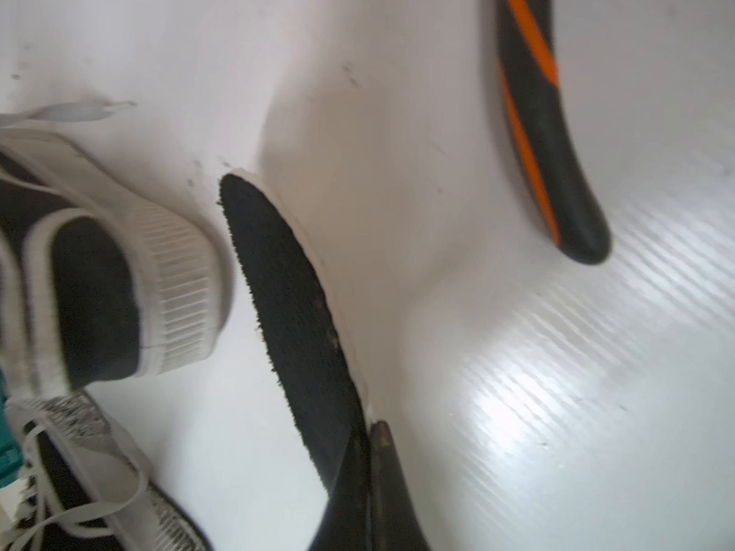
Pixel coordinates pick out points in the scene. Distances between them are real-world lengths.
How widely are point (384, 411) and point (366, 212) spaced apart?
88 millimetres

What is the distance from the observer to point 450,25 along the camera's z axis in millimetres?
100

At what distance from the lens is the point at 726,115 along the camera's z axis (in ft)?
0.272

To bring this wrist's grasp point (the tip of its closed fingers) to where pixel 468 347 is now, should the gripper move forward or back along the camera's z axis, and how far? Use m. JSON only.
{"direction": "forward", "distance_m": 0.030}

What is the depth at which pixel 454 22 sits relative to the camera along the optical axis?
3.92 inches

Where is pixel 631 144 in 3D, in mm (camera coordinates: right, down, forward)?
(77, -36, 92)

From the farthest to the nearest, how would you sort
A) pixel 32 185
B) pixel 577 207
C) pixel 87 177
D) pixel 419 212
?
pixel 87 177 → pixel 32 185 → pixel 419 212 → pixel 577 207

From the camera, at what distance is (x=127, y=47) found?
164mm

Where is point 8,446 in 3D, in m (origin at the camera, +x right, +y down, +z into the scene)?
(-0.442, 0.195, 0.372)

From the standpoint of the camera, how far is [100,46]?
0.564 ft

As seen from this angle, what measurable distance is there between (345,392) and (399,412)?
5.9 cm

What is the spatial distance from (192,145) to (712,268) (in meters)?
0.215

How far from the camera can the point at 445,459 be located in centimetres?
14.2

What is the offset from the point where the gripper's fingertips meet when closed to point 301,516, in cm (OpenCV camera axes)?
(-4.0, 9.1, 9.8)

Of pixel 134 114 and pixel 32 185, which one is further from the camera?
pixel 134 114

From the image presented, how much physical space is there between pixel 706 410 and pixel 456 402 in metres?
0.077

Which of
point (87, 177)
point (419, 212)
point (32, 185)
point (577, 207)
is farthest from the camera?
point (87, 177)

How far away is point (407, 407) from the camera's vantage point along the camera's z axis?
144mm

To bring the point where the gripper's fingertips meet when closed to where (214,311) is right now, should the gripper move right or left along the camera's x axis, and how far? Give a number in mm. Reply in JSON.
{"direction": "left", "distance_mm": 81}

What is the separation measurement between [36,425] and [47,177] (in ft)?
0.798

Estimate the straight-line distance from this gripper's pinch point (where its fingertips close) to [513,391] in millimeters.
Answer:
65

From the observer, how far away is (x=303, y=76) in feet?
0.416

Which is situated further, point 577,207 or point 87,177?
point 87,177

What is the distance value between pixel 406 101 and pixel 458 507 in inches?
6.49

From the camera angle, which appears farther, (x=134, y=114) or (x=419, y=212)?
(x=134, y=114)

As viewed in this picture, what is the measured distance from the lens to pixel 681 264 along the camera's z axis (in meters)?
0.095

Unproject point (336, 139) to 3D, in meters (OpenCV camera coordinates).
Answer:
(-0.013, -0.052, 0.127)
